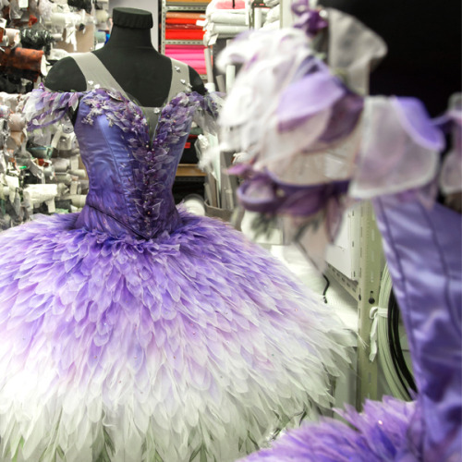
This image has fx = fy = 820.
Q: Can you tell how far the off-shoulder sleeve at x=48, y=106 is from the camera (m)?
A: Approximately 1.97 m
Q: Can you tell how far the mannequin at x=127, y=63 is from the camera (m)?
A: Approximately 2.05 m
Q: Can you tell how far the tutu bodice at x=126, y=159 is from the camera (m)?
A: Approximately 1.96 m
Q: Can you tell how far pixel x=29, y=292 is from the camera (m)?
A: Approximately 1.76 m
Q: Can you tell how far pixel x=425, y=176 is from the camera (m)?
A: Approximately 1.10 m
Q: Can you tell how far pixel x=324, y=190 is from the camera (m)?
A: Approximately 1.17 m
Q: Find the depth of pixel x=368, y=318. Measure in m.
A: Approximately 2.05 m
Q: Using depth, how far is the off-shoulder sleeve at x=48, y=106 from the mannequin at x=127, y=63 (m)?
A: Approximately 0.23 m
